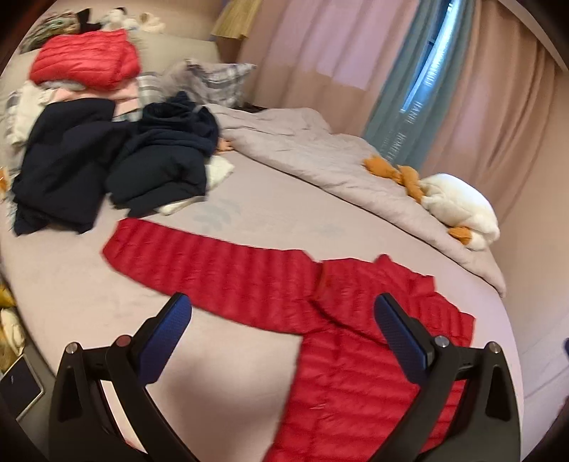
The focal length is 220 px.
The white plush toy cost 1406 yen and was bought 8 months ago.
farther from camera: the red quilted puffer jacket at [356, 373] or the point at [302, 149]? Answer in a sentence.
Answer:
Between the red quilted puffer jacket at [356, 373] and the point at [302, 149], the object deeper in the scene is the point at [302, 149].
What's the camera depth reading for the white plush goose at [459, 206]? Answer in a sentence.
Answer:
The estimated depth of the white plush goose at [459, 206] from the camera is 69.7 centimetres.
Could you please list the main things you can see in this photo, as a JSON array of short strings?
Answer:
["red garment with a long sleeve", "white plush toy with orange feet", "red puffy item", "dark clothes", "plaid fabric item", "curtains", "bed", "black gripper jaws"]
Measure the white plush goose at [459, 206] to the point at [302, 149], straight line. Answer in a sentence.
Answer:
Taking depth into account, the white plush goose at [459, 206] and the point at [302, 149] are 71.0 centimetres apart.
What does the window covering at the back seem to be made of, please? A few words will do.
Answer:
Fabric
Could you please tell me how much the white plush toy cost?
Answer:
The white plush toy cost 1406 yen.
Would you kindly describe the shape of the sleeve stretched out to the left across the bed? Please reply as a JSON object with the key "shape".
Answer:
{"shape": "long and narrow"}
